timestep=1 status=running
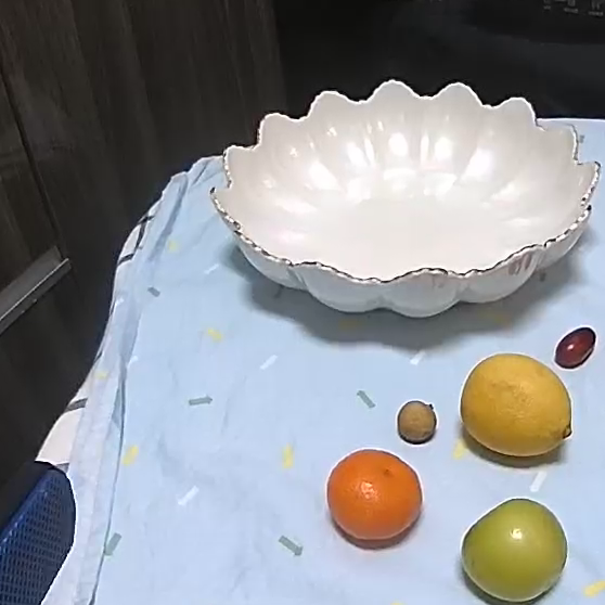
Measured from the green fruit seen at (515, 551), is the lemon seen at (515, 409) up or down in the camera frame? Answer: up
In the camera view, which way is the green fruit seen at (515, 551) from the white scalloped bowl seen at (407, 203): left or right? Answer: right
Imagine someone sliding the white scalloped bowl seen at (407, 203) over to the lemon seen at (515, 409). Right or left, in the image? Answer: right
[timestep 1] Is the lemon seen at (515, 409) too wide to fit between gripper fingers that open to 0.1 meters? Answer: No
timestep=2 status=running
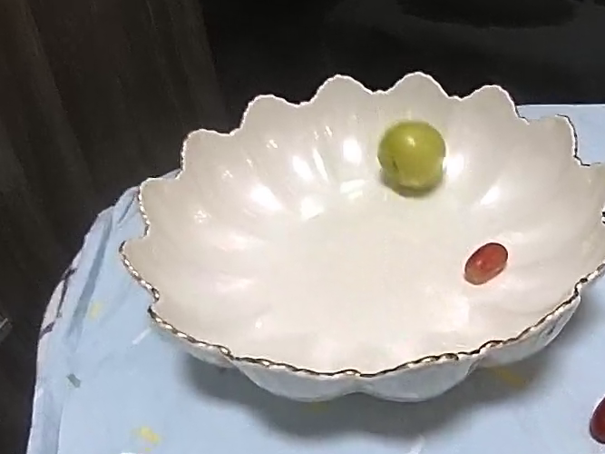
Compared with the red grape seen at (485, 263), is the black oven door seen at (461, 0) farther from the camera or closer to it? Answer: farther
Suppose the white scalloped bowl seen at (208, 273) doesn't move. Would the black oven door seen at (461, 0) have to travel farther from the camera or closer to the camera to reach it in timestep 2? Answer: closer
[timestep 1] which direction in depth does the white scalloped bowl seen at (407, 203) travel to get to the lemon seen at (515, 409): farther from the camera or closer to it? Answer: closer
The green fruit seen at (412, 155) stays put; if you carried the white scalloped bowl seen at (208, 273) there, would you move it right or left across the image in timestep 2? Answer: right
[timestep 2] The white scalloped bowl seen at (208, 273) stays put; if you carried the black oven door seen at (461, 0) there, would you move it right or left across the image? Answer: left
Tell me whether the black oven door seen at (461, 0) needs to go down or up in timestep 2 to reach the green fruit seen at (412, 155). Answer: down
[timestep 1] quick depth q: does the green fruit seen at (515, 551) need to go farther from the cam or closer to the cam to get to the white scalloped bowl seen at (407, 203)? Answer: farther
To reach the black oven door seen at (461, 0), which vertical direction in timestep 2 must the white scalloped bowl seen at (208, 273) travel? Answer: up
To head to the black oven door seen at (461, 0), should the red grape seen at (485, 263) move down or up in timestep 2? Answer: up
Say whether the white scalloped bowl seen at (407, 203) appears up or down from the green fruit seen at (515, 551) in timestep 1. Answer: up
